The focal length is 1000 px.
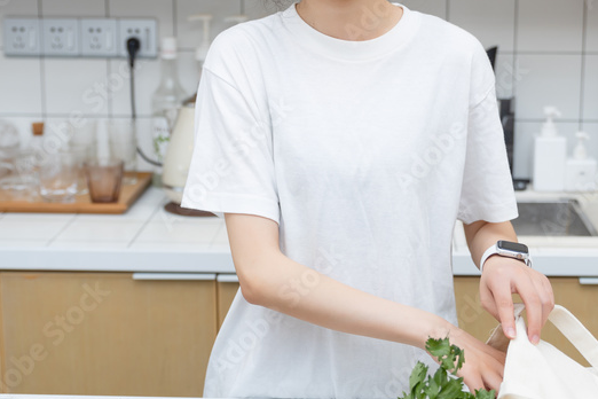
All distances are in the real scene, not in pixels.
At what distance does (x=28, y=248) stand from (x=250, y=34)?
36.3 inches

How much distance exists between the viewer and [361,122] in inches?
49.9

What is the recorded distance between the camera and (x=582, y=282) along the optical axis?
197 centimetres

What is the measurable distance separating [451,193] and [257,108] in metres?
0.28

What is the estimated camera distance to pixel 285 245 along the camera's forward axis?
131 centimetres

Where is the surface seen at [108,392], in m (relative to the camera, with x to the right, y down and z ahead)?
(-0.39, 0.39, 2.08)

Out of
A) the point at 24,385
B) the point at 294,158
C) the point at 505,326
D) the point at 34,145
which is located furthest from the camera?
the point at 34,145

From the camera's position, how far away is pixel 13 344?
6.79 feet

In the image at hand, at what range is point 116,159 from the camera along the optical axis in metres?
2.27

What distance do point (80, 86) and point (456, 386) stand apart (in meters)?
1.69

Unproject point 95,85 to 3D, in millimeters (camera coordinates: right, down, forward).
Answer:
(-499, -280, 2462)

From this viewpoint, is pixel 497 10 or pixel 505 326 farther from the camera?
pixel 497 10

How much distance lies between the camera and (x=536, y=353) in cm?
98

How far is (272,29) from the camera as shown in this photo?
1.31m

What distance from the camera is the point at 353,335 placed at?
1.33 metres

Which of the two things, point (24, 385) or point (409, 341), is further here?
point (24, 385)

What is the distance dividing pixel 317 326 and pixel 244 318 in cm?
11

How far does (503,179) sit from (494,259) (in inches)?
7.3

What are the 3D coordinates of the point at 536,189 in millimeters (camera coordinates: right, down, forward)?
(563, -23, 2353)

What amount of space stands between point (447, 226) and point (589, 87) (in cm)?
122

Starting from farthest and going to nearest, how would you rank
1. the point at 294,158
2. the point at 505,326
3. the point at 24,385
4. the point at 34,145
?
the point at 34,145
the point at 24,385
the point at 294,158
the point at 505,326

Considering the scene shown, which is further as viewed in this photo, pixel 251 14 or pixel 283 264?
pixel 251 14

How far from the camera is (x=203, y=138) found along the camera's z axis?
125 centimetres
